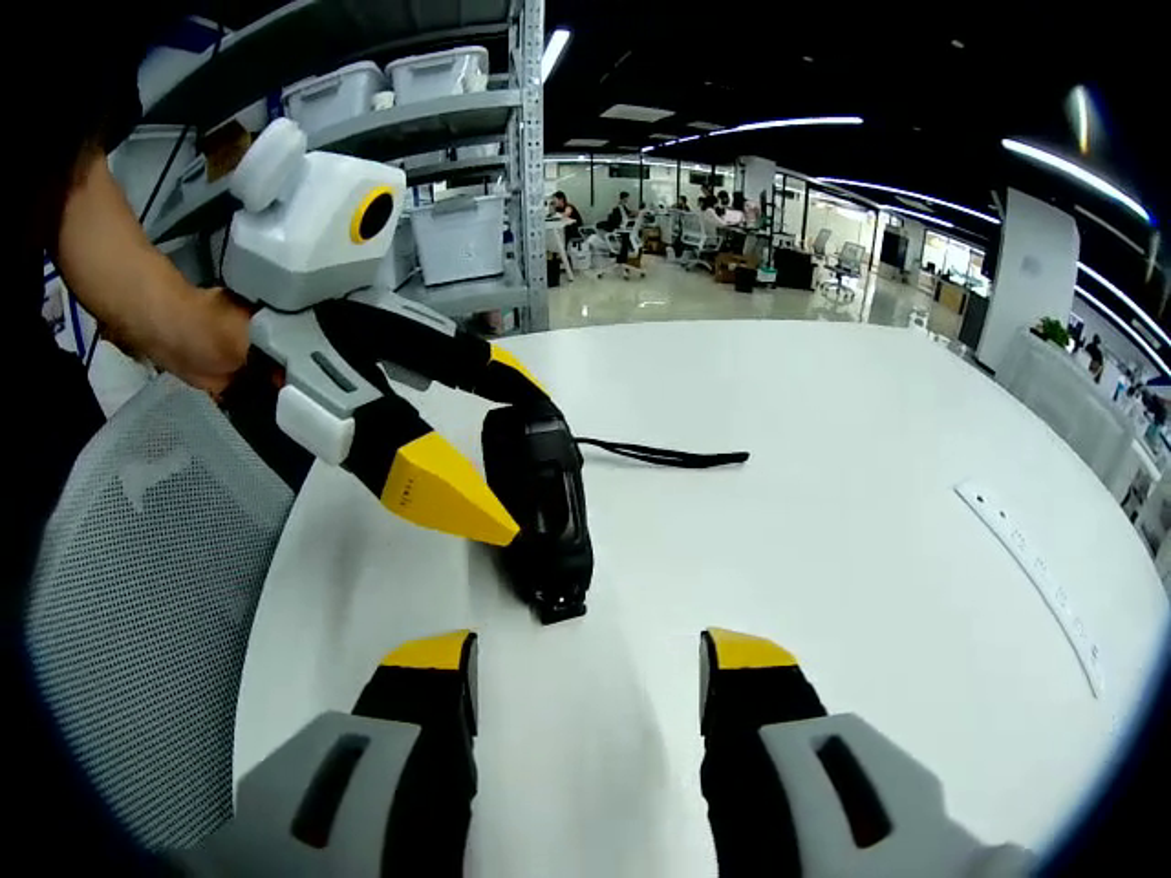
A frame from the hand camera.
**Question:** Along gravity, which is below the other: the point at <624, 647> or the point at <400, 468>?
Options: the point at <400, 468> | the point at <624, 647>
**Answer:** the point at <624, 647>

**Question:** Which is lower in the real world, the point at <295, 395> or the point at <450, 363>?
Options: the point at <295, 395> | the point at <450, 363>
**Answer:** the point at <450, 363>

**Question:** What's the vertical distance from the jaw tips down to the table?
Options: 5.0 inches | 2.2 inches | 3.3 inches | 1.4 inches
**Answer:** 2.2 inches

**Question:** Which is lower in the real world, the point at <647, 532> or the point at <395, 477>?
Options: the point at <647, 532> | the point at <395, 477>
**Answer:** the point at <647, 532>

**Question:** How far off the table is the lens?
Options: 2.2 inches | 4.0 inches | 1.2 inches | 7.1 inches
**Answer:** 7.1 inches

